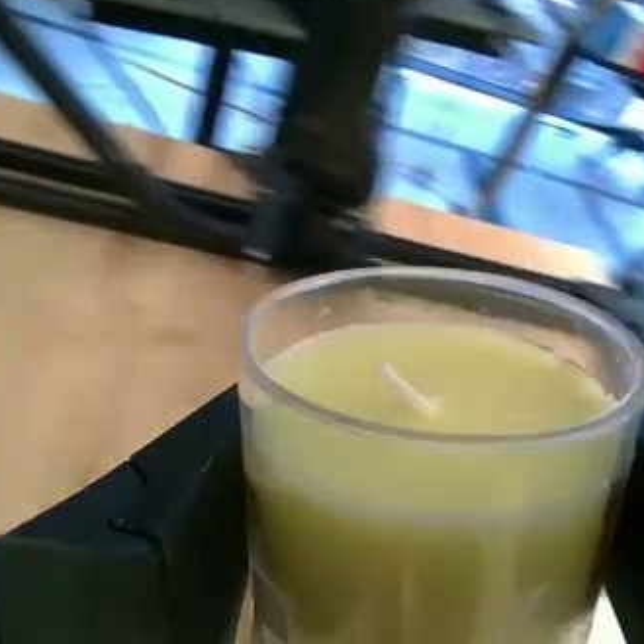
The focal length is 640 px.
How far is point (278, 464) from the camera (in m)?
0.072
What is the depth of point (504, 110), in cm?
362.6
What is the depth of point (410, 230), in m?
0.734
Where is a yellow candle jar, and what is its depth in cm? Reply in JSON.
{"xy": [443, 386], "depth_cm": 9.5}
